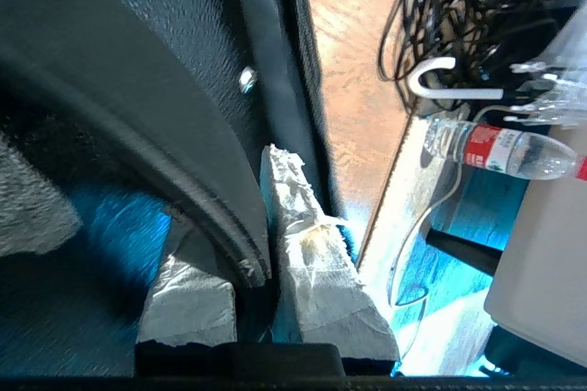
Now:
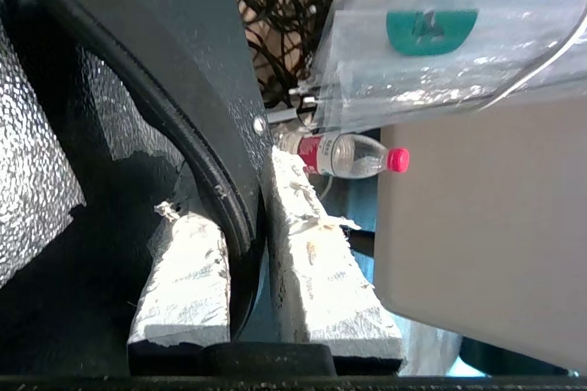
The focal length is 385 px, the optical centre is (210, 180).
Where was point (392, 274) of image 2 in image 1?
[543, 289]
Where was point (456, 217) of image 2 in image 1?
out of view
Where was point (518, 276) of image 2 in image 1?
out of view
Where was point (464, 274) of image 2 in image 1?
out of view
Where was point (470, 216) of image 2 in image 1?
out of view
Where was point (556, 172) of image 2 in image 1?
out of view
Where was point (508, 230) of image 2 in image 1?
out of view
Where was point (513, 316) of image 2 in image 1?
out of view
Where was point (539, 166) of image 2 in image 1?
out of view
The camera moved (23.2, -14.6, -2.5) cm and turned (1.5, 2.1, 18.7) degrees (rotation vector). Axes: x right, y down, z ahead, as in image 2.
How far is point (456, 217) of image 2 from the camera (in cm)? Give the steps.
Same point in image 1: out of view, so can't triangulate
Estimated depth ≈ 56.3 cm
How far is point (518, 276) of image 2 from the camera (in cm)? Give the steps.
Same point in image 1: out of view, so can't triangulate
Estimated depth ≈ 51.0 cm
